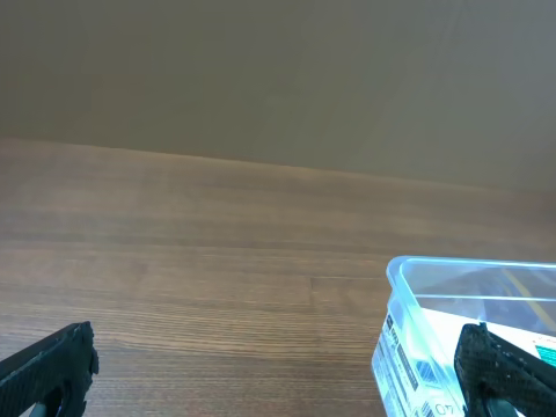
[request] How far does the camera sit from the spot at (28,302)? No need to be exact.
[reply] About 31cm
[request] How much farther away does the spot at (285,273) sit than the spot at (152,315)? No need to be exact.
[reply] About 7cm
[request] Not the pixel distance, the real one: how far is the spot at (360,141) from the spot at (285,273)? No need to be exact.
[reply] About 31cm
[request] Please report how much more distance separates the camera from the spot at (360,141) than from the spot at (175,50). No need to be exact.
[reply] About 9cm
[request] In terms of distance from the camera, by what margin does the spot at (228,315) exceed the spot at (216,387)? No need to be exact.
[reply] About 6cm
